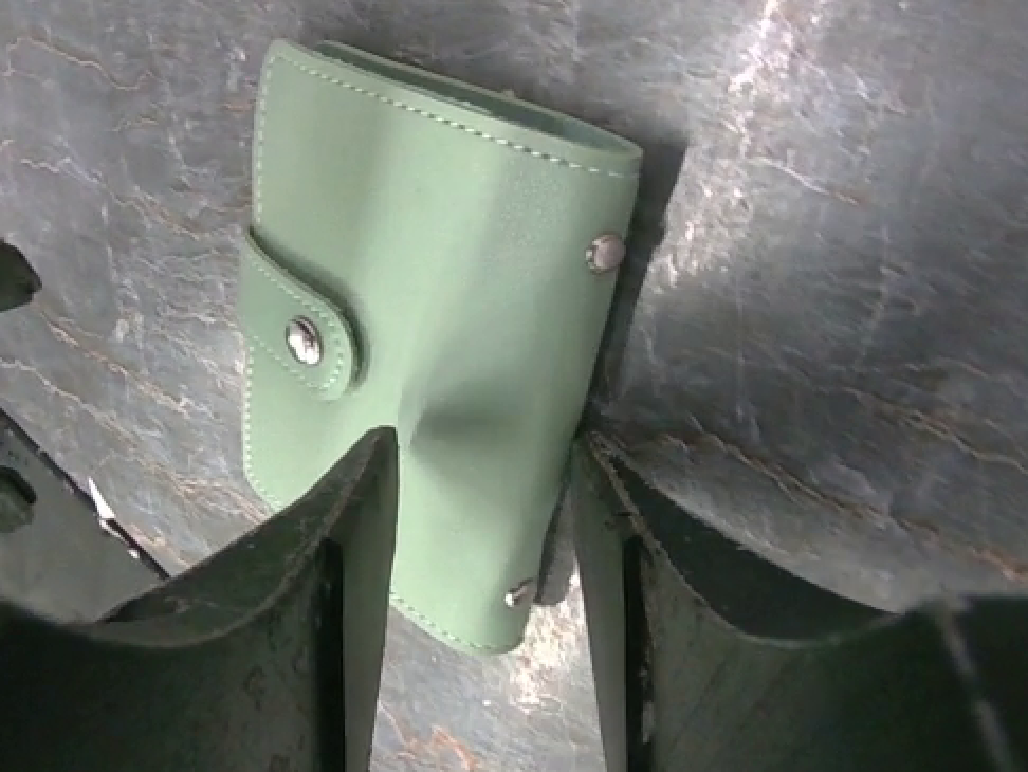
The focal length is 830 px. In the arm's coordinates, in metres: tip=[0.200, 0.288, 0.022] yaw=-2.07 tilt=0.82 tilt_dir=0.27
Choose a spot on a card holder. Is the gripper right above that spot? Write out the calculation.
Card holder: pixel (430, 261)
Where the gripper would land: (483, 447)
Gap right in the picture: about -0.006 m
Gap up in the picture: about 0.034 m
Picture right, in the arm's axes = (cos(yaw), sin(yaw)) = (cos(-2.07), sin(-2.07)) = (-0.479, -0.878)
Picture up, in the arm's axes = (-sin(yaw), cos(yaw)) = (0.878, -0.479)
Move = gap right * picture right + gap up * picture up = -0.006 * (-0.479, -0.878) + 0.034 * (0.878, -0.479) = (0.033, -0.011) m
New position = tip + move = (0.200, 0.288) + (0.033, -0.011) = (0.233, 0.277) m
Distance to move = sqrt(0.033^2 + (-0.011)^2) = 0.035 m
Lined up (within 0.02 m)? 0.035 >= 0.02, so no
